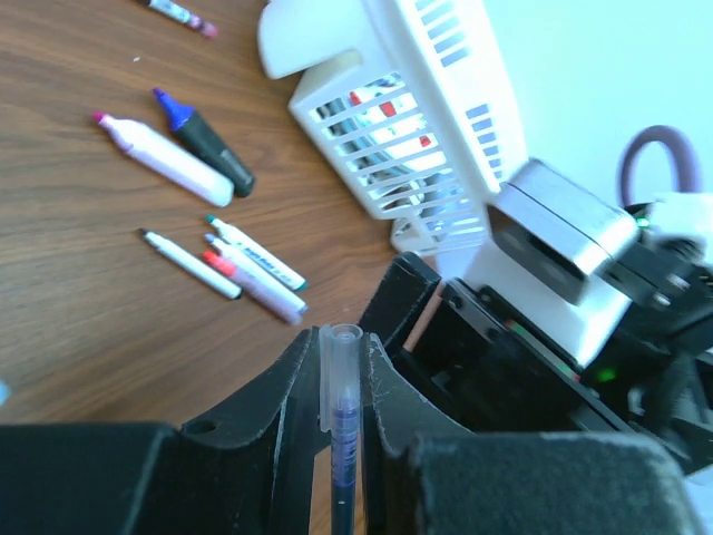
1. Determine whether pixel 319,44 or pixel 436,260 is closer to the camera. Return JSON.
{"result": "pixel 319,44"}
2. Distance from the slim dark purple pen at 341,429 to the pink-tipped highlighter at 167,158? Measure in cm. Return JSON.
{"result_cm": 22.6}
3. Which object has the greater depth, the pink-tipped highlighter at 167,158 or pixel 115,400? Return JSON.
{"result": "pink-tipped highlighter at 167,158"}
4. At what distance from the camera does the slim dark purple pen at 341,429 appear? Measure in cm. Return JSON.
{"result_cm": 15.4}
